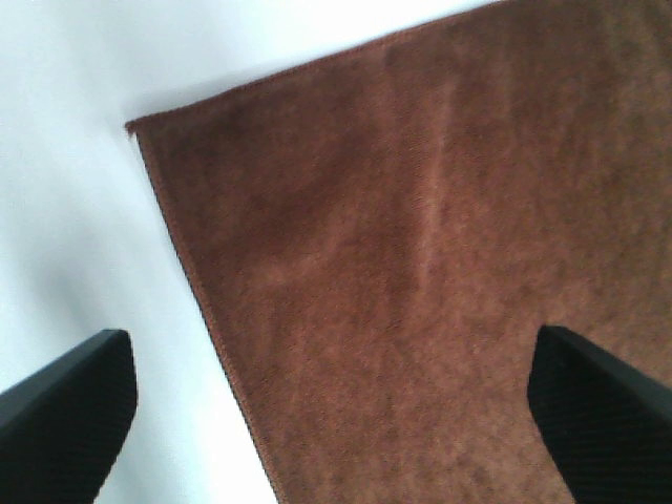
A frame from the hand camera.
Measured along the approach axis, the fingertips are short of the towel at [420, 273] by 13.3 cm.
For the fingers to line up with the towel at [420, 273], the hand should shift 4.5 cm to the right.
